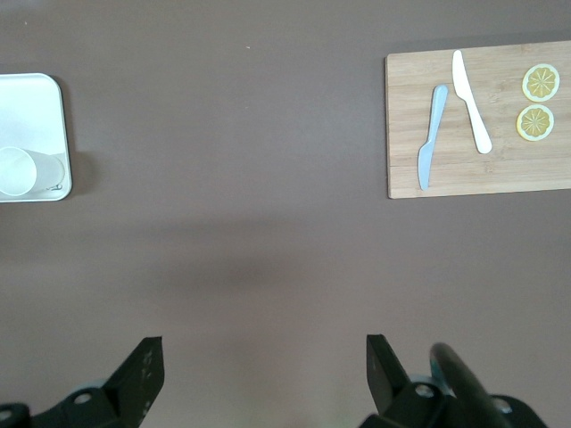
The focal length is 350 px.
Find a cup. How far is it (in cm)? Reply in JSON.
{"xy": [28, 177], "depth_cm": 60.9}
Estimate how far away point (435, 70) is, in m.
0.565
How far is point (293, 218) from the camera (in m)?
0.615
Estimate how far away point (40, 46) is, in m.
0.594
